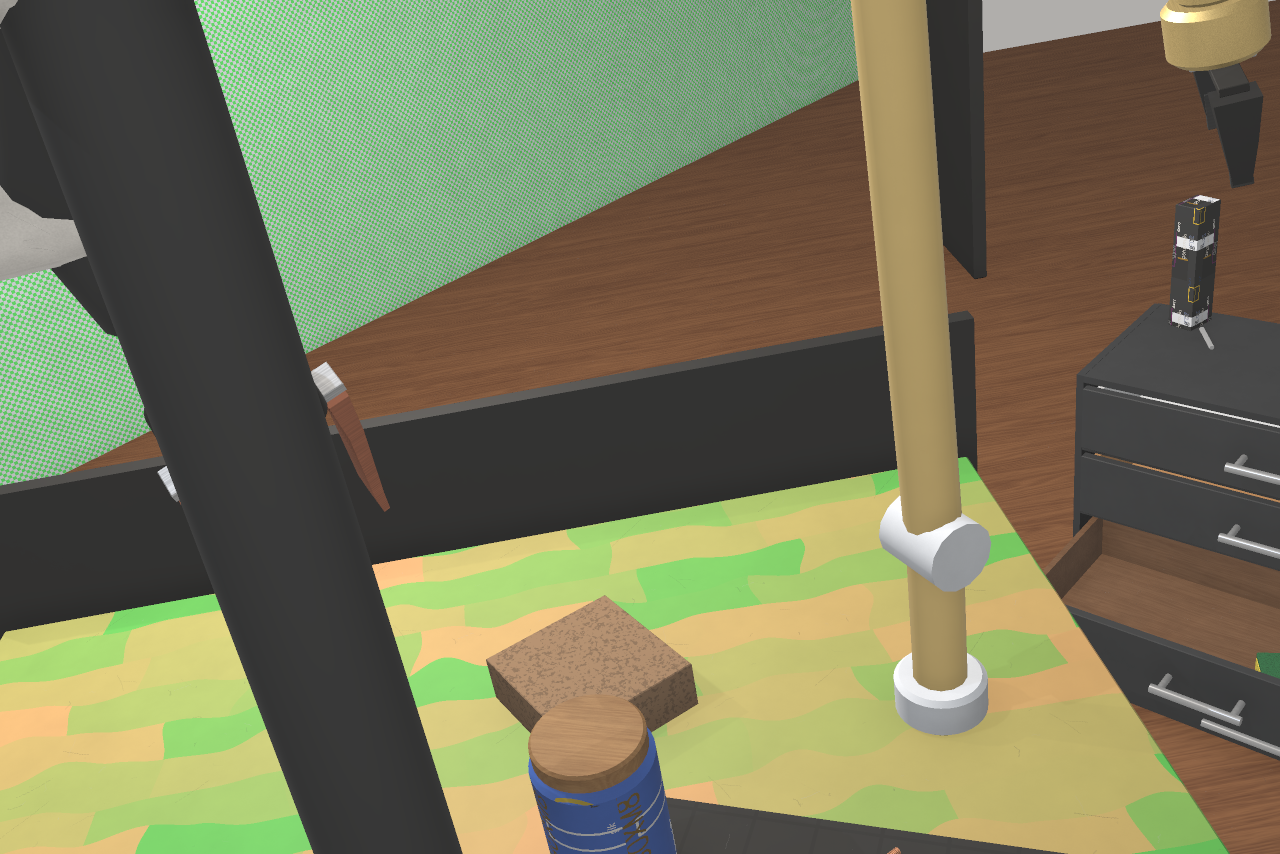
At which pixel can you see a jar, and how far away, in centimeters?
(599, 779), 76.4 centimeters

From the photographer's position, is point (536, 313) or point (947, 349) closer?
point (947, 349)

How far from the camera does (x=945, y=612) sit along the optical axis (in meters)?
0.900

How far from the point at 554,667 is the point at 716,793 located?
0.174m

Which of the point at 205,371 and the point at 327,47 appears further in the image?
the point at 327,47

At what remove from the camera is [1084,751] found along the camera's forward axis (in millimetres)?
908

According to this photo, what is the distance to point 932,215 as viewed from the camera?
2.461ft

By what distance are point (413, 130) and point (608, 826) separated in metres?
2.967

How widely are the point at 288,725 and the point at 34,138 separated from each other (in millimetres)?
206

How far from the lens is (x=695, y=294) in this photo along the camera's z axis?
10.918ft

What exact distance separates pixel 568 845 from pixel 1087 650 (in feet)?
1.538

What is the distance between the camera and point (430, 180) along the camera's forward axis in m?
3.550

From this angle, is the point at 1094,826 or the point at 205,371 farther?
the point at 1094,826

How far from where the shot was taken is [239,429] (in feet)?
1.142

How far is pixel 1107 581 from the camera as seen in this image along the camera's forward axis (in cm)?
169.8

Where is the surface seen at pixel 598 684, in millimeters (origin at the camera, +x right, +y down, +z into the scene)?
(-33, 208, 989)

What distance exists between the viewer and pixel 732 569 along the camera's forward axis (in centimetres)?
117.0

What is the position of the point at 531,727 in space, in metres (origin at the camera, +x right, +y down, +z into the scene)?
(-0.089, 0.246, 1.005)
